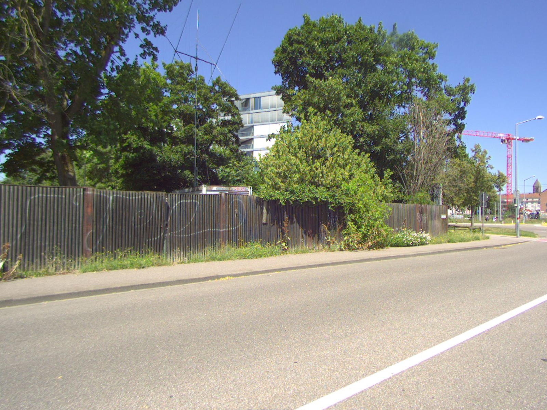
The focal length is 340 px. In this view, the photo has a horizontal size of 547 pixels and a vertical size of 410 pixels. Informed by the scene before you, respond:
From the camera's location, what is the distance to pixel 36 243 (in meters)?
7.89

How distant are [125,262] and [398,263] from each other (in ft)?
25.8

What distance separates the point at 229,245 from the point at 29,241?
5.35 m

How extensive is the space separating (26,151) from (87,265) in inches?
592

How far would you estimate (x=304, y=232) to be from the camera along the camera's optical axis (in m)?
13.4

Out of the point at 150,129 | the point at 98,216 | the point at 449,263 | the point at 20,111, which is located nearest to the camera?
the point at 98,216

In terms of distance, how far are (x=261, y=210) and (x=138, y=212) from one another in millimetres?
4254

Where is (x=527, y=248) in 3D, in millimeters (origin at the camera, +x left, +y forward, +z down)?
(-11345, 15337, 1889)

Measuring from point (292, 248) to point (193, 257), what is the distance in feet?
13.0

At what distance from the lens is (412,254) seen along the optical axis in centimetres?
1290

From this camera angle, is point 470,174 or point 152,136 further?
point 470,174

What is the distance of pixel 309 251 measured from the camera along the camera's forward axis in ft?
39.9

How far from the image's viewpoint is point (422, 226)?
19.0m

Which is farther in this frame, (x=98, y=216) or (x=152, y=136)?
(x=152, y=136)

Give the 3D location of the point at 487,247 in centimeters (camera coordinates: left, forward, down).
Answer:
(-1012, 1621, 192)

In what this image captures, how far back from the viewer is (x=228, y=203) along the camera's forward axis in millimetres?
11198

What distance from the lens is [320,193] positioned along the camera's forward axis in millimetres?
13476

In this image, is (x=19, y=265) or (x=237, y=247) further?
(x=237, y=247)

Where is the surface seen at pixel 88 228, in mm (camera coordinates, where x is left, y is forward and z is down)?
(4814, 8611, 578)

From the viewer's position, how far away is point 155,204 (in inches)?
373

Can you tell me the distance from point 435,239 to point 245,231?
38.1 ft

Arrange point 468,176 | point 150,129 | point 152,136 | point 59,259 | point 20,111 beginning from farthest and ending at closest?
point 468,176 > point 152,136 > point 150,129 > point 20,111 > point 59,259

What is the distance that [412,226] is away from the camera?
18.3 meters
